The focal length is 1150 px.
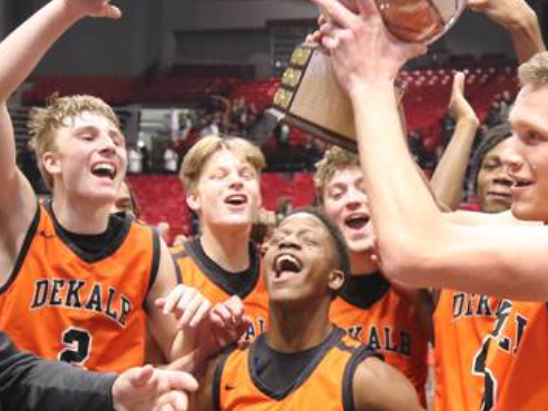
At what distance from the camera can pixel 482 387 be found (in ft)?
12.4

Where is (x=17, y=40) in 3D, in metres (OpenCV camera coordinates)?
(-0.74, -0.48, 3.36)

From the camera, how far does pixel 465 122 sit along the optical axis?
436 cm

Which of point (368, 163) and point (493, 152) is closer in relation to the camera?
point (368, 163)

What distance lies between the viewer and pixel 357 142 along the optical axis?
8.80 feet

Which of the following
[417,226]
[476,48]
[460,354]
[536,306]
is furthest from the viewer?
[476,48]

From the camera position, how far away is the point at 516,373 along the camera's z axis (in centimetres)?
263

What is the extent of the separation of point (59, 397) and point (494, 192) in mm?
2062

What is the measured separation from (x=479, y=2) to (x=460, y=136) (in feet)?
3.37

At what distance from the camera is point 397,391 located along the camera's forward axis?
3.46 m

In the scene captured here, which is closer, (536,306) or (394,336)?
(536,306)

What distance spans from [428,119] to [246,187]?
24.0m

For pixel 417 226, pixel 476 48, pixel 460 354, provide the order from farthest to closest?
pixel 476 48 → pixel 460 354 → pixel 417 226

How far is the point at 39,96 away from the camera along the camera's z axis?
100ft

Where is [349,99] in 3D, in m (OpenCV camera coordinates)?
(0.17, -0.24, 2.65)

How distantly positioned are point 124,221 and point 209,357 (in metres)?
0.84

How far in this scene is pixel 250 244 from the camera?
15.8 ft

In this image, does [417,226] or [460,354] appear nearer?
[417,226]

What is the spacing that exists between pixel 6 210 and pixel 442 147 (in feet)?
65.2

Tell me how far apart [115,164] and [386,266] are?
74.3 inches

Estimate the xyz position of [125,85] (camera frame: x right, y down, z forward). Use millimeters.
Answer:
(-4202, -3381, 32854)

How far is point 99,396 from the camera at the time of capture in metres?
2.88

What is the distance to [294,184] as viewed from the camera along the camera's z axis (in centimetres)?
2416
